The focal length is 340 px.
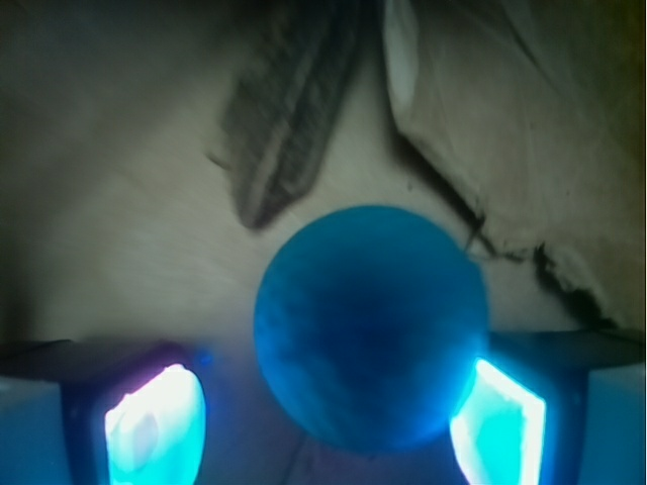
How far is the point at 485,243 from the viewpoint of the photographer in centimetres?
8.0

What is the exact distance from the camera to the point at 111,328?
0.070m

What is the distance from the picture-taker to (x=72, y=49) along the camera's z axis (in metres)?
0.064

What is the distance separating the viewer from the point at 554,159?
3.37 inches

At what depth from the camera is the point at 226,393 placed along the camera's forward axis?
7.0 centimetres

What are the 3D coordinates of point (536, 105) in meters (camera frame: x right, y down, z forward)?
(0.063, -0.039, 0.087)

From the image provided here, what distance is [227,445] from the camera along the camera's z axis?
0.069 meters

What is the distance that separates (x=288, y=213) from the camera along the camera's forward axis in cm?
7.8

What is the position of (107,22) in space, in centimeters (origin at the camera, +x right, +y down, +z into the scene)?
(-4.3, -4.8, 6.6)

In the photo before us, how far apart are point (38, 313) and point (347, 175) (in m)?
0.076

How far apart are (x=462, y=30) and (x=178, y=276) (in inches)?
3.81

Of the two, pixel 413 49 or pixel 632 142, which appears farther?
pixel 632 142

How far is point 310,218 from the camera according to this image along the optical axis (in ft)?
0.258

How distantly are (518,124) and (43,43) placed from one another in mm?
112

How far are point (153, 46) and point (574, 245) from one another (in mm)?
112

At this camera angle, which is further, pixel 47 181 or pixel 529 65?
pixel 529 65

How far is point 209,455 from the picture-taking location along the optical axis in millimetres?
68

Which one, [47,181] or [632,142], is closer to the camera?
[47,181]

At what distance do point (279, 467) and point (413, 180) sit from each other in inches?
2.85

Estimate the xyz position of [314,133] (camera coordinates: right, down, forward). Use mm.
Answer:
(2, -25, 72)

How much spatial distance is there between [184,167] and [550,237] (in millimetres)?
90
